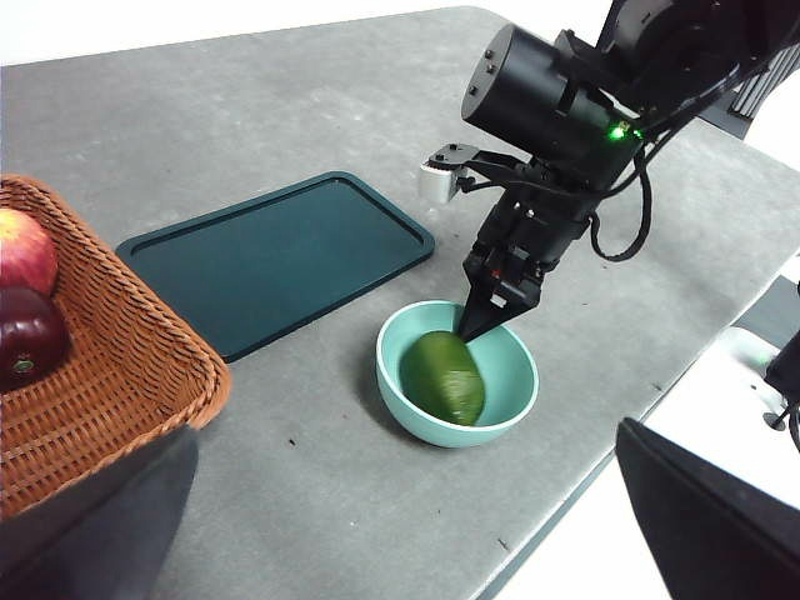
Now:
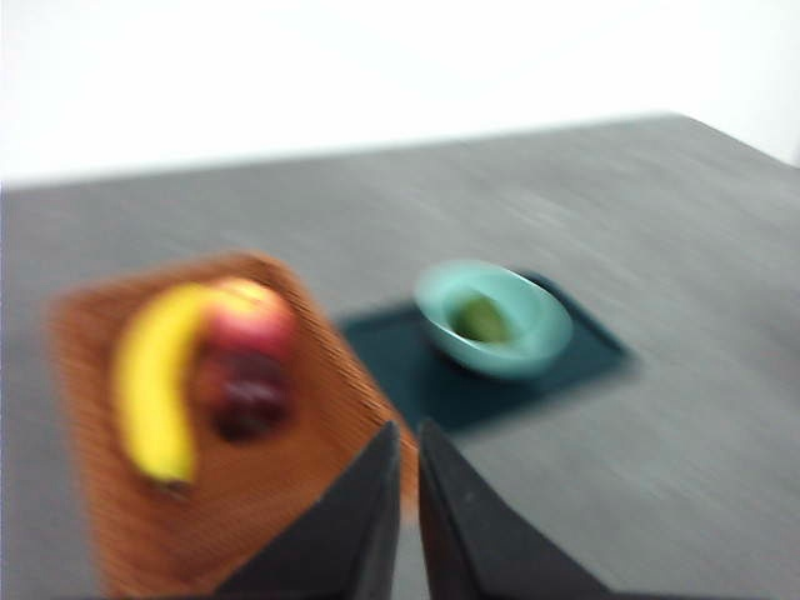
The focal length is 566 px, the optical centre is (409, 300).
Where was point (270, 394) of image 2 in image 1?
[35, 330]
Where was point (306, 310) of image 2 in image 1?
[77, 233]
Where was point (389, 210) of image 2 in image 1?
[176, 115]
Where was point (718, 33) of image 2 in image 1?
out of view
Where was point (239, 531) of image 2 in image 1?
[28, 483]
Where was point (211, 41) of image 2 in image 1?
out of view
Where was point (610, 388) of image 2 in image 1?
[422, 277]
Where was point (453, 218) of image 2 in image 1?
[251, 120]
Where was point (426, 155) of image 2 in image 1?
[215, 52]
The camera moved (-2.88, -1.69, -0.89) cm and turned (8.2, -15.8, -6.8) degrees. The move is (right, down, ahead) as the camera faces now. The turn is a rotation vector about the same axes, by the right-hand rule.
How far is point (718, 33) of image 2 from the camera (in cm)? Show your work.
Match in image 1: out of view, so can't triangulate
Estimated depth ≈ 111.2 cm
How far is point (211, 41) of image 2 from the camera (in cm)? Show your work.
Match in image 1: out of view, so can't triangulate
Estimated depth ≈ 71.5 cm
